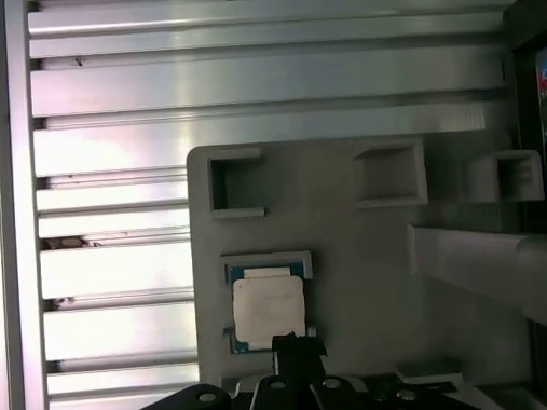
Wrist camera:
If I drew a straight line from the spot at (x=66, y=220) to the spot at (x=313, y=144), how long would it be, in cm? 17.0 cm
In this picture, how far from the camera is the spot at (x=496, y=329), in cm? 28.3 cm
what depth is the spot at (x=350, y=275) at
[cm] 27.9 cm
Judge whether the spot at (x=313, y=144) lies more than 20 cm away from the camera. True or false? true
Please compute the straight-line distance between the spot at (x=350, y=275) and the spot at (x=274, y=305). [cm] 5.4 cm
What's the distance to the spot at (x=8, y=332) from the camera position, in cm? 27.5 cm
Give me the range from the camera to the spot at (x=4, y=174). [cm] 27.8 cm
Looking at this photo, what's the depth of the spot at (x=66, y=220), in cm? 27.9 cm
